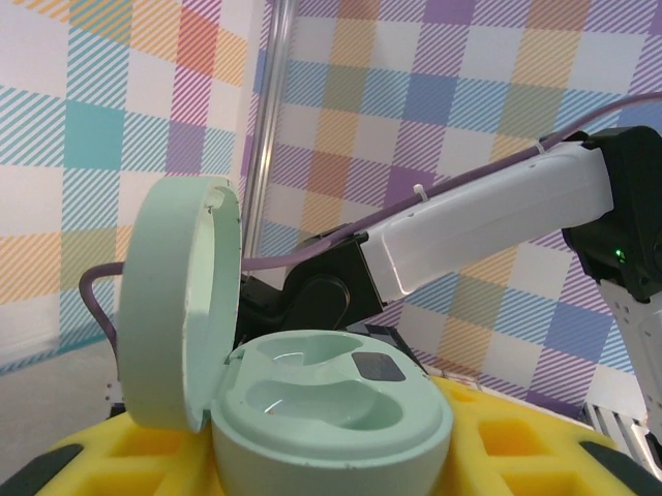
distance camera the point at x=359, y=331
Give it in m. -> Looks like 0.725 m.
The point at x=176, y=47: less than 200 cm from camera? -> Yes.
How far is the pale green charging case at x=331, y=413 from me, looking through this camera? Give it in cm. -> Looks like 6.8 cm.
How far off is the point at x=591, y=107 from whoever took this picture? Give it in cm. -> About 65.9 cm.
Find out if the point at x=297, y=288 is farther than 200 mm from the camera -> Yes.
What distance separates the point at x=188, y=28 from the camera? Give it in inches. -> Somewhere near 25.9 in.
